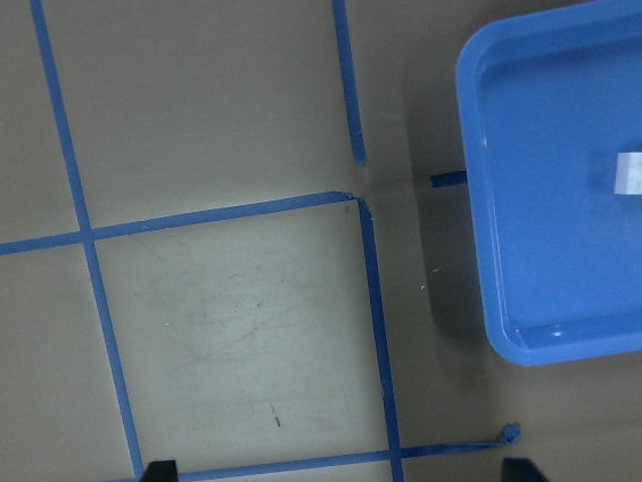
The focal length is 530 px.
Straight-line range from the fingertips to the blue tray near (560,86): 14.9 inches.
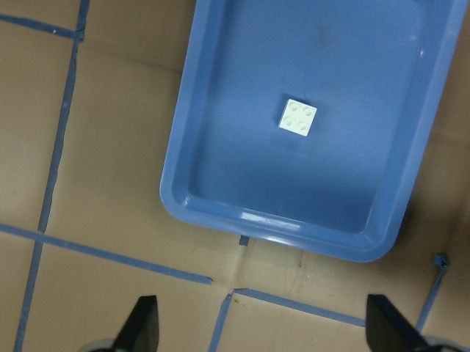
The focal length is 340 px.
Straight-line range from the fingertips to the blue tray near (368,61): 12.4 inches.
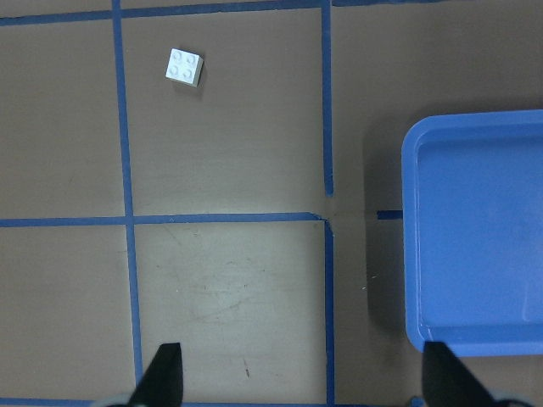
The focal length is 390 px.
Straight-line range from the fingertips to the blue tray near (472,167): 14.5 inches.
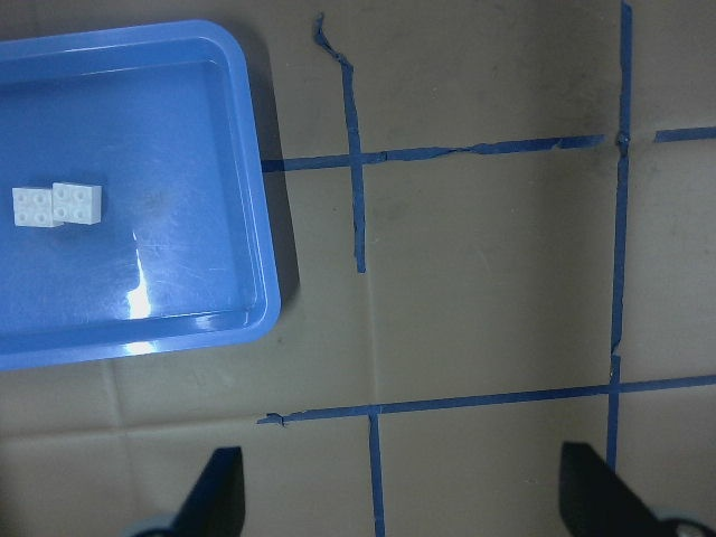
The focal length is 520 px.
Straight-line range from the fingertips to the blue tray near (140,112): 15.4 inches.
